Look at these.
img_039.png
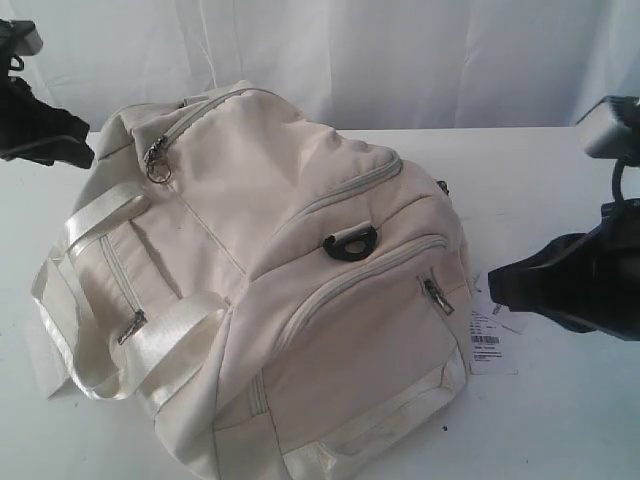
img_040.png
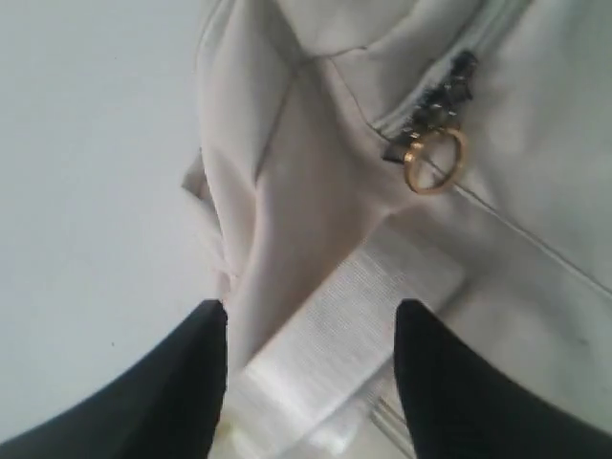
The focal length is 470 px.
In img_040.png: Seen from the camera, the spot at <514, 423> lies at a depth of 6.7 cm.
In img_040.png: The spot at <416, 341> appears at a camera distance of 9.9 cm.
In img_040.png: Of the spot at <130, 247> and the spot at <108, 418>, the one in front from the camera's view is the spot at <108, 418>.
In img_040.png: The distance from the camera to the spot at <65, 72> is 30.4 cm.
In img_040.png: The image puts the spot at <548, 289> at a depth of 21.5 cm.
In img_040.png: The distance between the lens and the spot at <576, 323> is 21.5 cm.
